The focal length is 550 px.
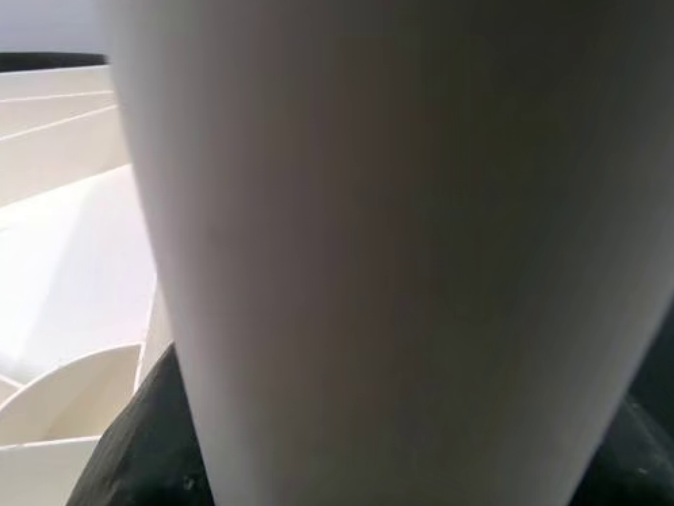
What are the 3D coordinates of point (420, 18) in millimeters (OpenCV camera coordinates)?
(6, -18, 43)

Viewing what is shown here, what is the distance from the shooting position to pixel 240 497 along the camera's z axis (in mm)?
60

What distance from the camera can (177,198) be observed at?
0.054 meters

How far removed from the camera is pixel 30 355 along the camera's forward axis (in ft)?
0.680

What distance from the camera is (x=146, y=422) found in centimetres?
6.2

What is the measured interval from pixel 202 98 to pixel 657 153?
0.039m

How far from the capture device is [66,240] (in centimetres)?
29.0

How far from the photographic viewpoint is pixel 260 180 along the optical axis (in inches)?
1.94

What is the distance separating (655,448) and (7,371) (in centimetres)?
21.0

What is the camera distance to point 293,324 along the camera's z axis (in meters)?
0.055

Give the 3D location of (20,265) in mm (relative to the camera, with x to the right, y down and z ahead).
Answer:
(-160, 7, 270)

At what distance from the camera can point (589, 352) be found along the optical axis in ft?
0.191

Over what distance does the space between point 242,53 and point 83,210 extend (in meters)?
0.307

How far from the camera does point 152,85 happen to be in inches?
1.97

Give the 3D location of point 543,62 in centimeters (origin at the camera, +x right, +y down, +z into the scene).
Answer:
(1.6, -1.5, 4.4)

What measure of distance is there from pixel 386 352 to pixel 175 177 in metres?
0.027
